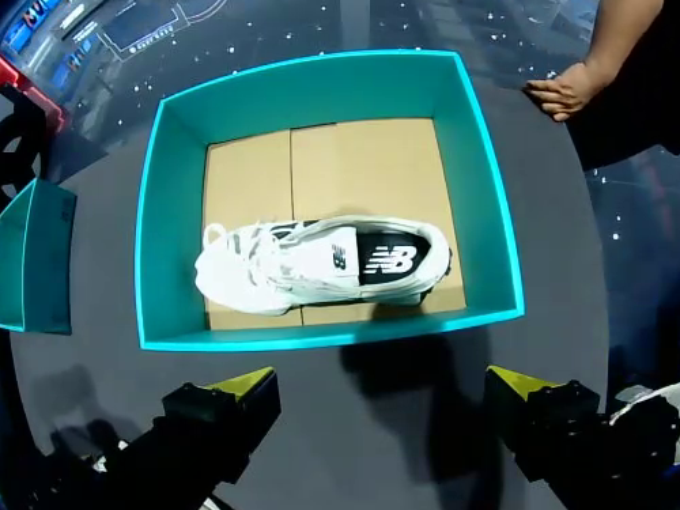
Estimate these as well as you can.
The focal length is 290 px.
**Camera-to-spot at pixel <309, 106> range? Answer in a sentence.**
I'd say 35.3 cm.

**how far away is the spot at pixel <218, 253> from the camera in this shot
Answer in a sentence.**
The camera is 31.2 cm from the spot at pixel <218, 253>.

**Along the viewing direction, how far away is the spot at pixel <271, 120>? Answer in a sentence.**
The depth is 37.2 cm.

**How much distance separates the camera from the spot at pixel <397, 99>? Tell me briefly.**
34.4 cm, roughly.

**Tell me how far into the scene the spot at pixel <388, 173> sits, measured from the camera. Tell me briefly.**
About 37.8 cm.

**how far is it the spot at pixel <271, 120> to the spot at pixel <346, 272>
Tell me briefly.**
25.9 cm

**Does the spot at pixel <577, 106> or the spot at pixel <346, 272> sit farther from the camera? Answer in a sentence.**
It would be the spot at pixel <577, 106>.

